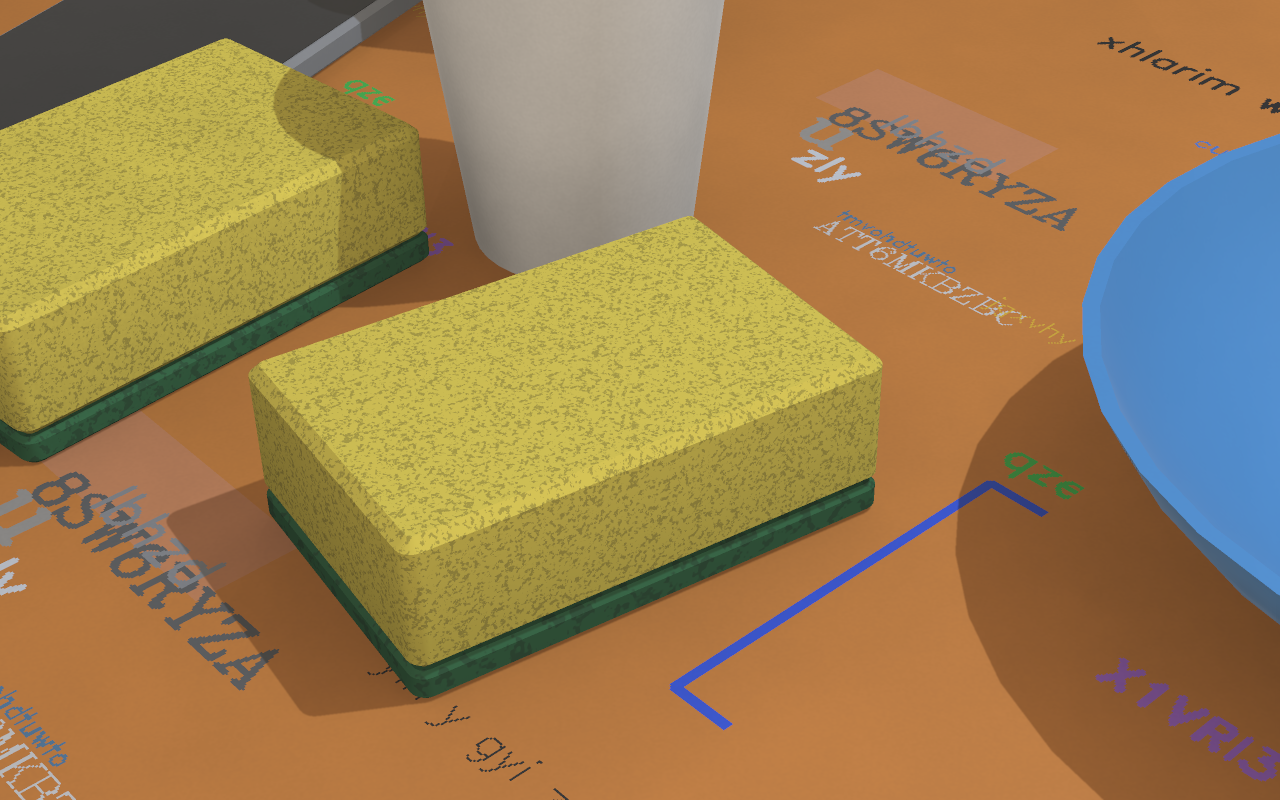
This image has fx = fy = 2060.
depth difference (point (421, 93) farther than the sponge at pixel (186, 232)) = 115 millimetres
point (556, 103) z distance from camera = 403 millimetres
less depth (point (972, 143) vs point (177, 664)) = point (177, 664)
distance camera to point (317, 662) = 341 millimetres
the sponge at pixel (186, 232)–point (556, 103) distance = 76 millimetres
